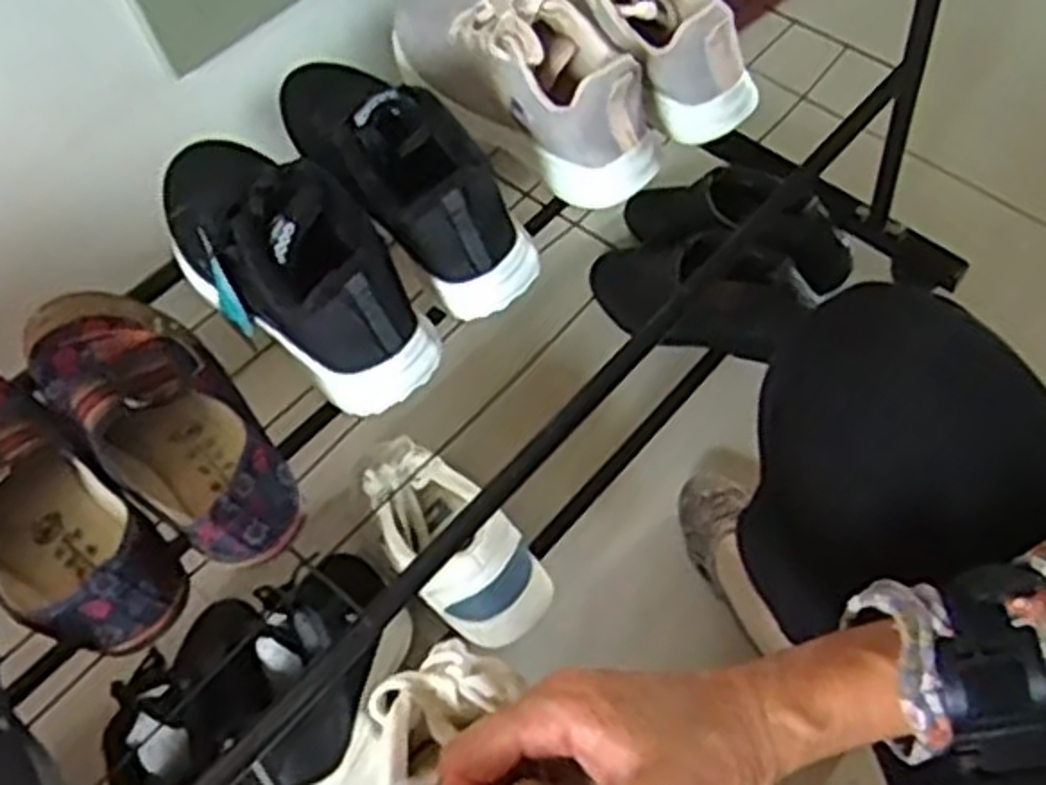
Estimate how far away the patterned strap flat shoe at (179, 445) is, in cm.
63.5
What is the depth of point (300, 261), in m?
0.62
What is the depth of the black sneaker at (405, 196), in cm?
70.4
